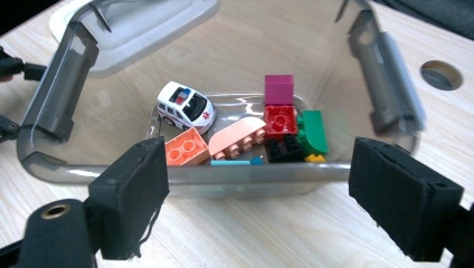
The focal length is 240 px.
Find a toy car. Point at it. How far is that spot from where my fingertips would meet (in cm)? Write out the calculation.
Where the fingertips would meet: at (255, 148), depth ~ 11.2 cm
Toy car: at (186, 105), depth ~ 25.9 cm
Ahead = object depth - fingertip depth = 25.9 - 11.2 = 14.7 cm
Right of the fingertips ~ -6.3 cm
Down from the fingertips ~ -3.7 cm
Distance = sqrt(ahead**2 + right**2 + down**2) = sqrt(14.7**2 + (-6.3)**2 + (-3.7)**2) = 16.4 cm
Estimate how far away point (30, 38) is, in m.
0.370
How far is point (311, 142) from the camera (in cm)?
23.9
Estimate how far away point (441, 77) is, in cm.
32.4
